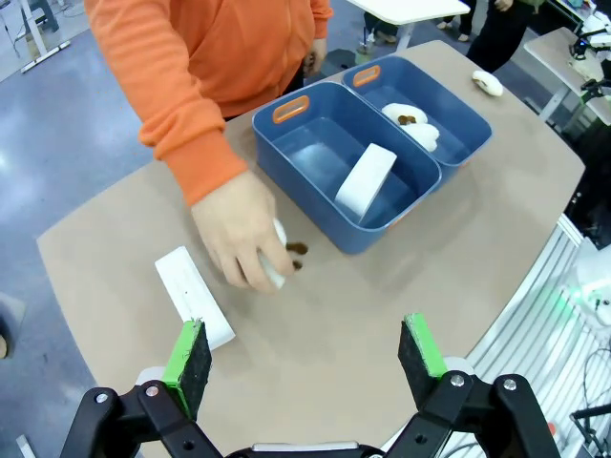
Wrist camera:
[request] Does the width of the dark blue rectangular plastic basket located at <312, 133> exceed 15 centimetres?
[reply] yes
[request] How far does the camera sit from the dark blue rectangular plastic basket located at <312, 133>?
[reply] roughly 64.1 centimetres
